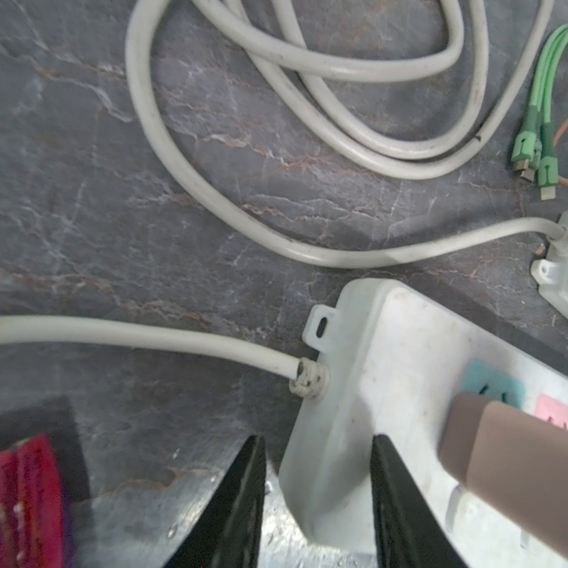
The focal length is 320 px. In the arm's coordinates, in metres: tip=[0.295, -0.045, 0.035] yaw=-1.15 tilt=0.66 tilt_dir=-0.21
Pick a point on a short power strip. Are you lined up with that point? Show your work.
Short power strip: at (401, 351)
Going straight down, the gripper lands at: (312, 455)
Gap right in the picture ≈ 0.027 m
Gap up in the picture ≈ 0.027 m
Picture right, in the arm's axes = (cos(yaw), sin(yaw)) = (cos(-1.15), sin(-1.15)) = (0.408, -0.913)
Picture up, in the arm's axes = (-sin(yaw), cos(yaw)) = (0.913, 0.408)
Move = gap right · picture right + gap up · picture up = 0.027 · (0.408, -0.913) + 0.027 · (0.913, 0.408) = (0.036, -0.014) m
Goal = tip + move = (0.295, -0.045) + (0.036, -0.014) = (0.331, -0.059) m
Distance to move = √(0.036² + (-0.014)²) = 0.039 m
Lined up (within 0.02 m)? 0.039 ≥ 0.02, so no
